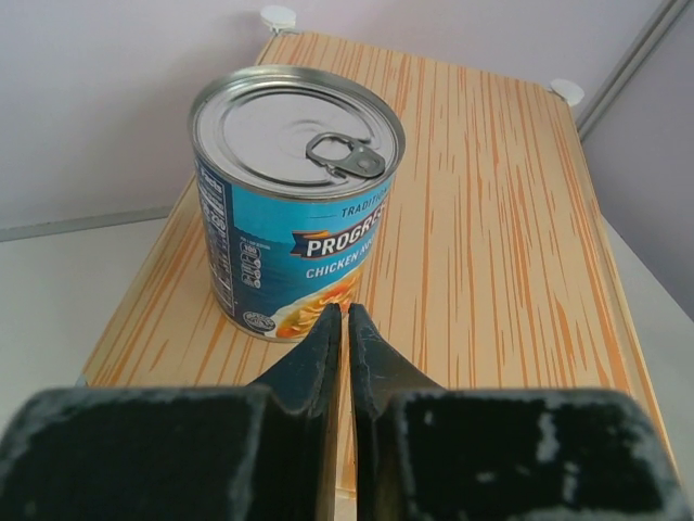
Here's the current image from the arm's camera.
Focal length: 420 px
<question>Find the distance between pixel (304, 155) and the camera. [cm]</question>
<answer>16.2 cm.</answer>
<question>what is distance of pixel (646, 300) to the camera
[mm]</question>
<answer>710 mm.</answer>
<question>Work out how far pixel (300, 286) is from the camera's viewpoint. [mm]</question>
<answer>185 mm.</answer>
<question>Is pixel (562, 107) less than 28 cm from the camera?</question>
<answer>No.</answer>
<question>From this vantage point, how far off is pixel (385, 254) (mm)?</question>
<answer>277 mm.</answer>
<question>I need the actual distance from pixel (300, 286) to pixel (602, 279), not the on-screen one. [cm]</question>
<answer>22.0 cm.</answer>
